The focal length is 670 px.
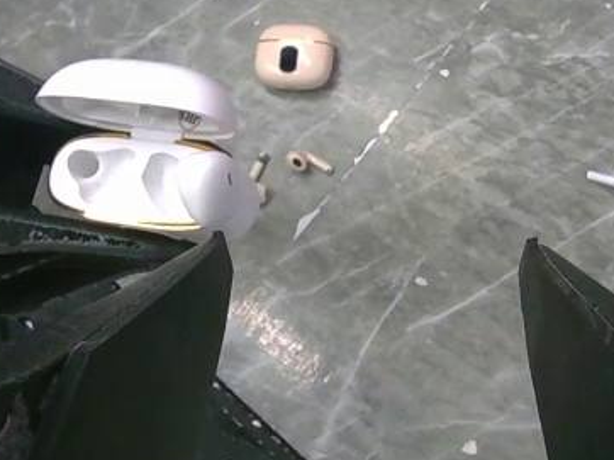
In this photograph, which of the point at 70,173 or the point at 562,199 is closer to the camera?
the point at 70,173

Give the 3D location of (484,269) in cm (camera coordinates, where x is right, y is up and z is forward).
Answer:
(11.5, -2.5, 42.5)

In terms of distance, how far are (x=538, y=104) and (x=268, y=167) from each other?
0.621 feet

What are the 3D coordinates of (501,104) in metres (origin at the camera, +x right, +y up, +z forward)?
(0.131, 0.084, 0.434)

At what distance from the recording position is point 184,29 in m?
0.50

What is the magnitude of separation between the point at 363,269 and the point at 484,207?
8.9 centimetres

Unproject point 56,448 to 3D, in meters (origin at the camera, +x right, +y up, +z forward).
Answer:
(-0.028, -0.025, 0.081)

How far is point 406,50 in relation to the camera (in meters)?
0.45

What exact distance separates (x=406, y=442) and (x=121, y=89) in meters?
0.33

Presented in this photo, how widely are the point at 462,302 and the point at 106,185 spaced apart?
0.29m

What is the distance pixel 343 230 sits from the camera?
45.1 centimetres

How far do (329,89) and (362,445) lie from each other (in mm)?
237

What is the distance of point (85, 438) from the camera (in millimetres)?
88

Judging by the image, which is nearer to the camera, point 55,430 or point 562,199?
point 55,430

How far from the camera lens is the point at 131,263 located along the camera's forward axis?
7.74 inches

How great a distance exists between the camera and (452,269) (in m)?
0.43

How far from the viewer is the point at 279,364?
1.479 feet

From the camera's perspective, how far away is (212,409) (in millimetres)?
457

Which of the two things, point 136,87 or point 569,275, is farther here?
point 136,87

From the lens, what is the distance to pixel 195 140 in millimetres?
181

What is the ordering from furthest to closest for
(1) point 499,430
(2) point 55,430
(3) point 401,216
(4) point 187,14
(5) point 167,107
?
(4) point 187,14 → (3) point 401,216 → (1) point 499,430 → (5) point 167,107 → (2) point 55,430

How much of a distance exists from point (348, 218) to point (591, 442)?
36.2 cm

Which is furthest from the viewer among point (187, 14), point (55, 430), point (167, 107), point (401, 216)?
point (187, 14)
